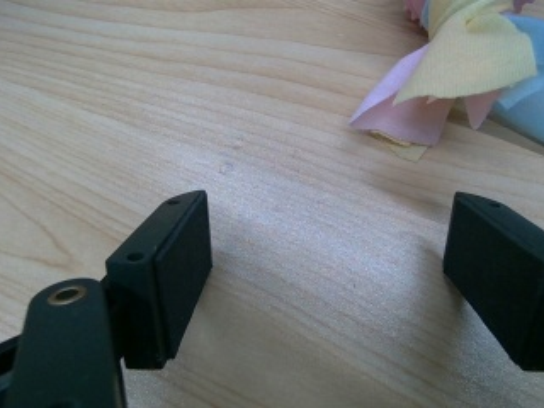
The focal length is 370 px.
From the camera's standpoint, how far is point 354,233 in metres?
0.108

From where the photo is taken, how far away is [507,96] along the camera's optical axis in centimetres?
8.5

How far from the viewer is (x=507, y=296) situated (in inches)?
2.55

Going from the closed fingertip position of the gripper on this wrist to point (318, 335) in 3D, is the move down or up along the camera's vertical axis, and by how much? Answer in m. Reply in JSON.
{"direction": "down", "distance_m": 0.028}

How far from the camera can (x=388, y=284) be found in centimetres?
10.0

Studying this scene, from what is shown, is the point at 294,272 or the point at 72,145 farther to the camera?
the point at 72,145

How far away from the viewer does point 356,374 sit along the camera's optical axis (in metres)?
0.090

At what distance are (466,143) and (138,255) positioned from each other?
11.0 centimetres

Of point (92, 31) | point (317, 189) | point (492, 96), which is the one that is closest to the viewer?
point (492, 96)

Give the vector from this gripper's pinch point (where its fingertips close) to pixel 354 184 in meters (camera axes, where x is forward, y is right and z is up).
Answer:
(0.005, 0.009, 0.013)

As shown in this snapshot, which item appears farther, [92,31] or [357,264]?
[92,31]

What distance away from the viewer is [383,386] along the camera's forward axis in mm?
88

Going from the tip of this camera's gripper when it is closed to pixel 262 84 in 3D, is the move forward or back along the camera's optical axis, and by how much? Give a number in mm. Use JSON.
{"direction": "forward", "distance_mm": 28}

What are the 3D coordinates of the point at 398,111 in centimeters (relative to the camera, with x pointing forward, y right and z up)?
(11.3, 4.0, 2.9)

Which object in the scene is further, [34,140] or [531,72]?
[34,140]

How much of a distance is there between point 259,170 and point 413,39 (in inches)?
3.49

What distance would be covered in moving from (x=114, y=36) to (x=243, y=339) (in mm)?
134

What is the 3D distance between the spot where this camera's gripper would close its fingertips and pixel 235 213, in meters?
0.028

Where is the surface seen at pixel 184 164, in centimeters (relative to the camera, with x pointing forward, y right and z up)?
(12.4, -2.9, 1.3)

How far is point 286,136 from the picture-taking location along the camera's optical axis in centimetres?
12.7

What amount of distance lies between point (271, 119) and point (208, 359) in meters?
0.080

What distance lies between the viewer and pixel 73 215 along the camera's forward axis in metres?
0.118

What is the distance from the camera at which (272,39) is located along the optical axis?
151 mm

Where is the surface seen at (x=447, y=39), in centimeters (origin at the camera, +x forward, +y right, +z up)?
(10.1, 5.0, 4.7)

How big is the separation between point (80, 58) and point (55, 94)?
0.065 ft

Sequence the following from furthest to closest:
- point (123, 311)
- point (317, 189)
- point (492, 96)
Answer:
point (317, 189) > point (492, 96) > point (123, 311)
